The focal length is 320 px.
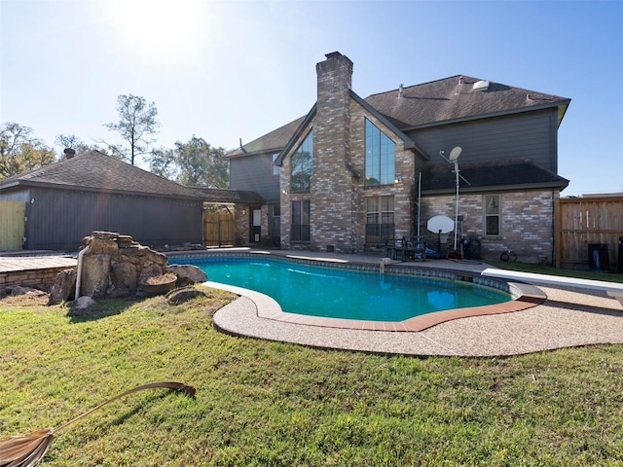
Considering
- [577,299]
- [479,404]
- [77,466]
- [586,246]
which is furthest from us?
[586,246]

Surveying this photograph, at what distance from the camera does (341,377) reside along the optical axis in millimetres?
2744

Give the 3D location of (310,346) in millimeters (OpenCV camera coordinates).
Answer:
(-15, 1188, 3332)

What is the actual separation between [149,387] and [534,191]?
12533 millimetres

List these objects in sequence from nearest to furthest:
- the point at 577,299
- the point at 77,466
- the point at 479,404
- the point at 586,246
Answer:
1. the point at 77,466
2. the point at 479,404
3. the point at 577,299
4. the point at 586,246

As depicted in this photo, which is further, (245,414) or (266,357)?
(266,357)

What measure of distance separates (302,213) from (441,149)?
275 inches

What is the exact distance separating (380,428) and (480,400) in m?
0.87

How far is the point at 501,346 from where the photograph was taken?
3297 millimetres

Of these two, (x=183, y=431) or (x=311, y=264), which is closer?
(x=183, y=431)

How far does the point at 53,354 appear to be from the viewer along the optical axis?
3346 mm

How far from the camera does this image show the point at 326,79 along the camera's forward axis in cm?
1441

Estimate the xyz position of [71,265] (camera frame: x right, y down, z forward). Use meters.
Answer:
(-5.64, 0.74, 7.47)

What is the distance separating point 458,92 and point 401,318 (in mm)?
13389

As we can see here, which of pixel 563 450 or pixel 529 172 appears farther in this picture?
pixel 529 172

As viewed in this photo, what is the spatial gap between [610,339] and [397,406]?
9.58ft

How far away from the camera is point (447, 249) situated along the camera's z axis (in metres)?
12.4

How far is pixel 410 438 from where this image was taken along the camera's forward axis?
2.04m

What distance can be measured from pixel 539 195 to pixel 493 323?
29.4 feet

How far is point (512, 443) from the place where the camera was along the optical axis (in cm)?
199

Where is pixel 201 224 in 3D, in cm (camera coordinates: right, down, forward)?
(-591, -50, 1716)

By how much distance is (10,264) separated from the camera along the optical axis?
7.33m

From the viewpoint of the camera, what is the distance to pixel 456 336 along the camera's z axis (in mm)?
3646
